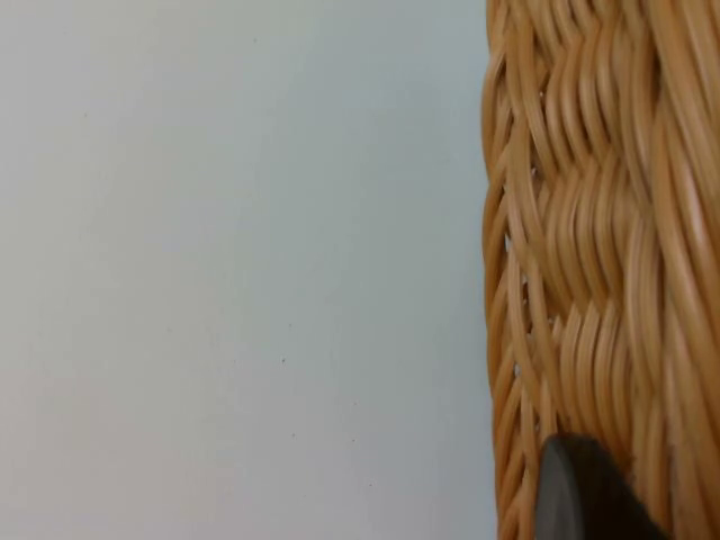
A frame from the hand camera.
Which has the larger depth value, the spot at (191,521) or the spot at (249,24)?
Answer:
the spot at (249,24)
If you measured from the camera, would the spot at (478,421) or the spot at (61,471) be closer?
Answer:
the spot at (61,471)
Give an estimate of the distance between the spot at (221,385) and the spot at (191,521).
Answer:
2.1 inches
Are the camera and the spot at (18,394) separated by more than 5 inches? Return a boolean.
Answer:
true
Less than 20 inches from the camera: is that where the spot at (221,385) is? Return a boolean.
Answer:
true
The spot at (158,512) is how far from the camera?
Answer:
10.3 inches
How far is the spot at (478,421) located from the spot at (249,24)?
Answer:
8.5 inches
